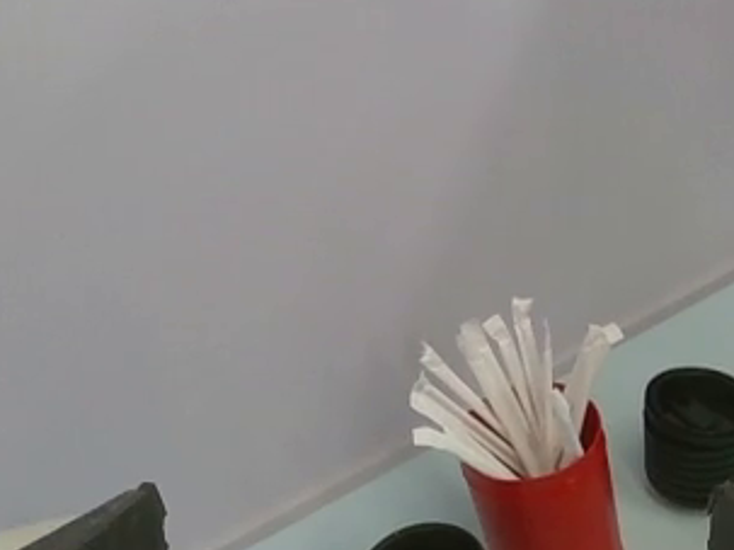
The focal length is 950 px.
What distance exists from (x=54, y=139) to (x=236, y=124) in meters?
0.13

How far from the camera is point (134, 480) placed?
80.9cm

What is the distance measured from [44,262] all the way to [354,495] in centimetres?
34.5

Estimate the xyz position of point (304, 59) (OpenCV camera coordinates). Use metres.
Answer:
(-0.045, -0.155, 0.723)

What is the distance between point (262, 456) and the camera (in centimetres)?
85.5

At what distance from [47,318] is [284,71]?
0.25 metres

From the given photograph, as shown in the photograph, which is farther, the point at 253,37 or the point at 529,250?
the point at 529,250

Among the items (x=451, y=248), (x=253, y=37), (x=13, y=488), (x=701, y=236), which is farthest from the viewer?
(x=701, y=236)

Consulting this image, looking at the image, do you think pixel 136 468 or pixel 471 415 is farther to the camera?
pixel 136 468

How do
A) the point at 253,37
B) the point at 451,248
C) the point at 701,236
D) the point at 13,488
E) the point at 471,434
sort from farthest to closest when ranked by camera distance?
the point at 701,236
the point at 451,248
the point at 13,488
the point at 253,37
the point at 471,434

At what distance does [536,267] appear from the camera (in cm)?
89.9

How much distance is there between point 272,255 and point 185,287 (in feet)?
0.24

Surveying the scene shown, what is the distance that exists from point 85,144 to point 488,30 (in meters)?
0.32

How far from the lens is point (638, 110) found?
871mm

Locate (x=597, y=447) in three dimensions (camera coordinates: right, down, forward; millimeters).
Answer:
(159, 119, 636)

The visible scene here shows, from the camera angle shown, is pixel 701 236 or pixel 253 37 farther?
pixel 701 236

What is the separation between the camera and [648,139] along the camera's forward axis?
0.89 m

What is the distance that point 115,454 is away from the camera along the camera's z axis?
0.79m

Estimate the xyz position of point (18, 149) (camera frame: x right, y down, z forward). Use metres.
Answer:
(-0.232, -0.082, 0.667)

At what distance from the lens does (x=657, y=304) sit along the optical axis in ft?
3.24

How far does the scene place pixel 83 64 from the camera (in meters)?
0.66

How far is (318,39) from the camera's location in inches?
28.45

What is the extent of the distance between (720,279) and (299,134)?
0.51m
